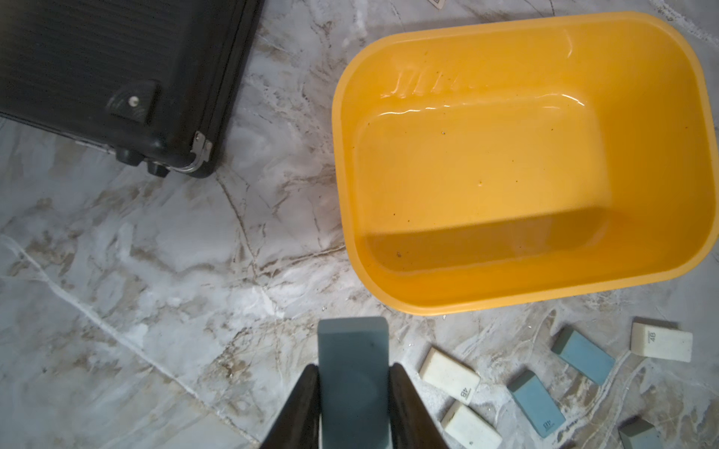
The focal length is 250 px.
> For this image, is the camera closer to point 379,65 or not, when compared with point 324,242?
Yes.
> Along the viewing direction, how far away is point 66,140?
About 8.3 in.
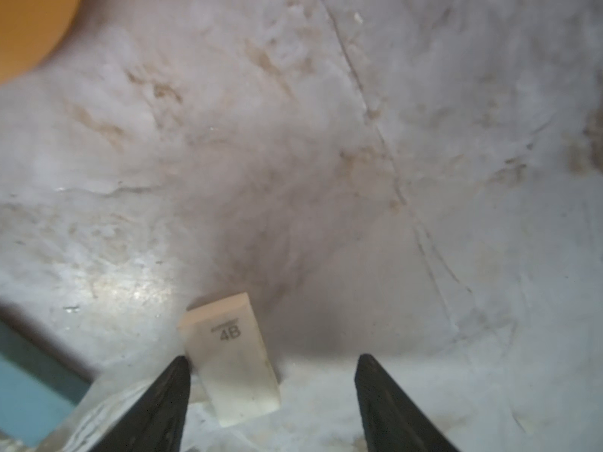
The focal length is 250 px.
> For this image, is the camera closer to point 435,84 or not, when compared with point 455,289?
Yes.
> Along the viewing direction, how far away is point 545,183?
About 4.1 in.
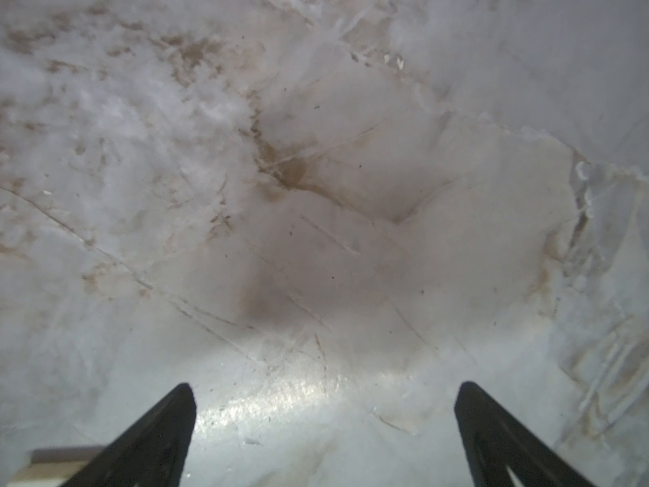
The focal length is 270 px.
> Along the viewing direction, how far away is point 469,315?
About 5.0 in.
